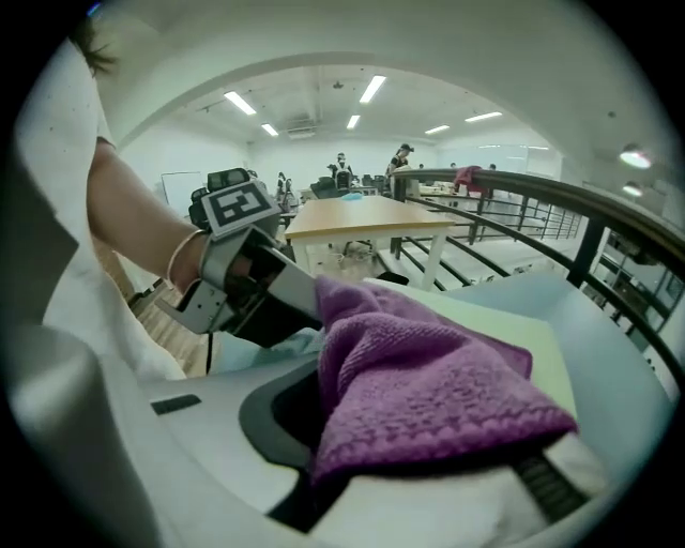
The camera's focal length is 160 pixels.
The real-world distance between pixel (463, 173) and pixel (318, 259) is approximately 1.83 m.
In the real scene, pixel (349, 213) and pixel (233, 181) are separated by 1.00 m, point to point.
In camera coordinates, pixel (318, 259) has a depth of 2.16 m.
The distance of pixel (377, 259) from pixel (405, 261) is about 0.40 m.
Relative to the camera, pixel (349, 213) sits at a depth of 0.90 m.
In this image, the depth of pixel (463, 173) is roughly 0.62 m.
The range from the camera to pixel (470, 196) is 1.81 m.
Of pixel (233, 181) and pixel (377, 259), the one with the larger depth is pixel (377, 259).
